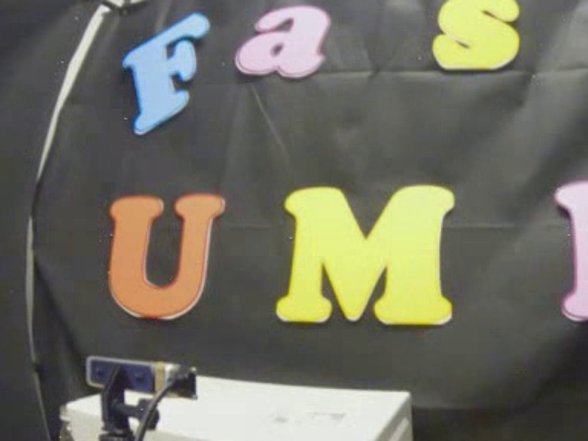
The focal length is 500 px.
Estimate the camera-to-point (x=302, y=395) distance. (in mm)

around 698 mm

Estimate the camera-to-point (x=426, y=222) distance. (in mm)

around 926 mm

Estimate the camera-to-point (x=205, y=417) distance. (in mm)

around 596 mm

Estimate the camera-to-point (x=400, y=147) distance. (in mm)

around 989 mm

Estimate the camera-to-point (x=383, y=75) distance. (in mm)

around 1053 mm

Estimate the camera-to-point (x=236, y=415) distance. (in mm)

around 605 mm

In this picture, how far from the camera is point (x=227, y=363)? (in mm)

around 992 mm

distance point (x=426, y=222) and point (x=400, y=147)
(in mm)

around 191 mm

